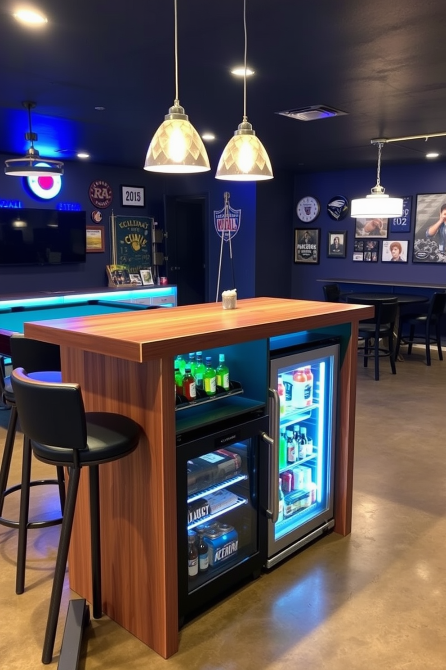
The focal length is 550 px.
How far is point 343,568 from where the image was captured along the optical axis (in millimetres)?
2715

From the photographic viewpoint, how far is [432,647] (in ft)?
7.14

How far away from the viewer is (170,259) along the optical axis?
370 inches

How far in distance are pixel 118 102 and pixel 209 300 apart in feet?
16.3

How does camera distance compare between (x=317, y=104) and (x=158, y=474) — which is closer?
(x=158, y=474)

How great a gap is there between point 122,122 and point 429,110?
2.73m

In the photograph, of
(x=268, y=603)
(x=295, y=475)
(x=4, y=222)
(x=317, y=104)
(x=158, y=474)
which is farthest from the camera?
(x=4, y=222)

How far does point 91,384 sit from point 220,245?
21.8ft

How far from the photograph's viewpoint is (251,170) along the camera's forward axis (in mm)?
2750

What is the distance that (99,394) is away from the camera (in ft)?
7.60

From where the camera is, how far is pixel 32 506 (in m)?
3.34

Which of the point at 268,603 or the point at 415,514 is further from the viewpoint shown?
the point at 415,514

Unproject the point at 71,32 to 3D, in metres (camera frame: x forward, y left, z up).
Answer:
(2.89, 0.80, 1.60)

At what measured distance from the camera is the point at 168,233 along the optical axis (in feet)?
30.2

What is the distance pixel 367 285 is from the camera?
8.17m

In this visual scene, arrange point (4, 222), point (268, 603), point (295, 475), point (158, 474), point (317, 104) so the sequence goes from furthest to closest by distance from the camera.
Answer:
1. point (4, 222)
2. point (317, 104)
3. point (295, 475)
4. point (268, 603)
5. point (158, 474)

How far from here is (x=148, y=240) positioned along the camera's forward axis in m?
9.05

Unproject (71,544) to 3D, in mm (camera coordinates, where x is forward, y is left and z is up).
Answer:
(2506, 695, -959)

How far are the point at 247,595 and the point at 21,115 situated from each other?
14.4ft

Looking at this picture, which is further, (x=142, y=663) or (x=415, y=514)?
(x=415, y=514)

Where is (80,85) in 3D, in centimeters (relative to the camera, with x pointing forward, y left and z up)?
(388, 101, 177)

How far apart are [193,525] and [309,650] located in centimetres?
66

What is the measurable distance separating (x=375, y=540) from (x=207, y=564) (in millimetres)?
1039
